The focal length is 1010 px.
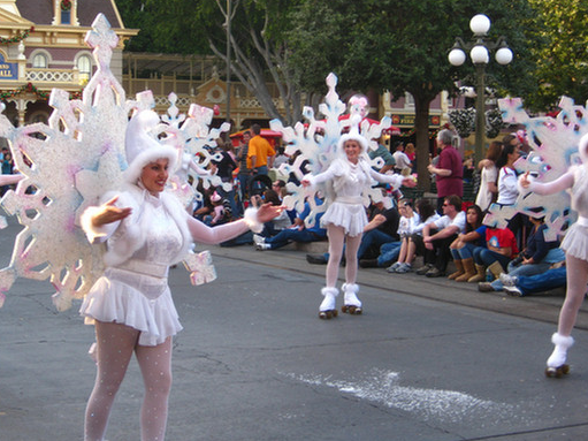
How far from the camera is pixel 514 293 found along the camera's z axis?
40.0 ft

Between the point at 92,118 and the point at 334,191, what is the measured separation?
570 centimetres

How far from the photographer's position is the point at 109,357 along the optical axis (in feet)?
16.2

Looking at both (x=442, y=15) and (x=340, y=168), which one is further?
(x=442, y=15)

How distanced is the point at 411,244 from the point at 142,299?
32.7ft

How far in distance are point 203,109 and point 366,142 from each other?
4.60m

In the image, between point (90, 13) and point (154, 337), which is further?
point (90, 13)

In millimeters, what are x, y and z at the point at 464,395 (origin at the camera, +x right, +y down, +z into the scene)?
(1205, 1238, 7205)

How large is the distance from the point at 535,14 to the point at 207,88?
26301mm

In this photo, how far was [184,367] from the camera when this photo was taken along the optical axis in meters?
8.09

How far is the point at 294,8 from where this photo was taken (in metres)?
45.1

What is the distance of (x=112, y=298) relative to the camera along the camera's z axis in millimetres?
4878

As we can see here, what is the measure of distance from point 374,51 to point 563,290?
23.9 metres

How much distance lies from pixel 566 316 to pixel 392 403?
171 centimetres

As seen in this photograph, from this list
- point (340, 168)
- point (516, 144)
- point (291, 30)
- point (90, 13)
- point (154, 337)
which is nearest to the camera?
point (154, 337)

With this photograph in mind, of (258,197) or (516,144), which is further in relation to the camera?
(258,197)

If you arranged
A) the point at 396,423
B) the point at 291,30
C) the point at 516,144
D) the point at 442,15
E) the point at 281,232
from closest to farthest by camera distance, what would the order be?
1. the point at 396,423
2. the point at 516,144
3. the point at 281,232
4. the point at 442,15
5. the point at 291,30

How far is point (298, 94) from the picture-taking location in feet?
169

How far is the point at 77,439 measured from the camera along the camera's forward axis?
6056mm

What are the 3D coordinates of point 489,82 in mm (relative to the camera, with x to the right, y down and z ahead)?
(6463, -4564, 33399)

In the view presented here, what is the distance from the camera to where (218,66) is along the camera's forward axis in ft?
189

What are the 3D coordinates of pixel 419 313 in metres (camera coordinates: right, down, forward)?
(1.34, 1.00, 10.86)

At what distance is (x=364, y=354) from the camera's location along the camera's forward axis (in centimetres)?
867
